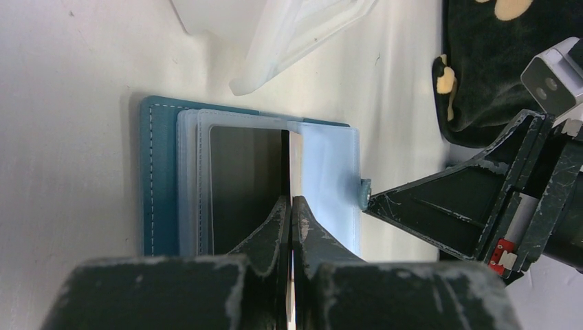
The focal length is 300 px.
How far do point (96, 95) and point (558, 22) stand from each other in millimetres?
494

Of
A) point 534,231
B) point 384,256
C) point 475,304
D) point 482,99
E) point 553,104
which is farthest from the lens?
point 482,99

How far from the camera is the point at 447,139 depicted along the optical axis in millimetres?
492

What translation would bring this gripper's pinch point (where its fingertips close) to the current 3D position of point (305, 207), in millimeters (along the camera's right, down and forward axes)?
(6, -1, -25)

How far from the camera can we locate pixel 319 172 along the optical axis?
19.1 centimetres

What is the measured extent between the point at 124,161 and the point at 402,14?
1.082 feet

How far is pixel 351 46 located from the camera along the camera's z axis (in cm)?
23.4

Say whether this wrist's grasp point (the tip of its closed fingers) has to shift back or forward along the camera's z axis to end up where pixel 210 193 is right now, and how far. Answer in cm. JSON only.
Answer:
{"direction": "back", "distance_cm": 3.0}

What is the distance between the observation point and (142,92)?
0.107 metres

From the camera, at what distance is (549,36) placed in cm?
36.8

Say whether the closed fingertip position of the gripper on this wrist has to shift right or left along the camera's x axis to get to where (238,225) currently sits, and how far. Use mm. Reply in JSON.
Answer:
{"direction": "left", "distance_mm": 23}

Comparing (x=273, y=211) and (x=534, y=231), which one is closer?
(x=273, y=211)

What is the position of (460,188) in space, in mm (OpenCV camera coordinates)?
(107, 15, 193)

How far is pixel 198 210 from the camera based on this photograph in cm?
11.6

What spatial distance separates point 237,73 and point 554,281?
2.169ft

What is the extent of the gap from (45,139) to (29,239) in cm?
2.9

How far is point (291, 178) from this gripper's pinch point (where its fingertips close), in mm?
12

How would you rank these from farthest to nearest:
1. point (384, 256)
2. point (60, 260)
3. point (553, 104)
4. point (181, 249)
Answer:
point (384, 256), point (553, 104), point (181, 249), point (60, 260)

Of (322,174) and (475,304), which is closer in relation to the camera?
(475,304)

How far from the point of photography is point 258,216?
0.452 feet

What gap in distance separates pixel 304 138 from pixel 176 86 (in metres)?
0.082

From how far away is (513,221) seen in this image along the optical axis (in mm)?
169

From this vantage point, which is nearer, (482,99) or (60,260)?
(60,260)

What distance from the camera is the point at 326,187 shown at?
0.197m

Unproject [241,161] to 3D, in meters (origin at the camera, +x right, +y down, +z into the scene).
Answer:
(-0.024, -0.002, 0.130)

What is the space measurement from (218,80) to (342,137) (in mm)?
106

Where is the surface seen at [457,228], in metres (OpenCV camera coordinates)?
(0.103, 0.040, 0.189)
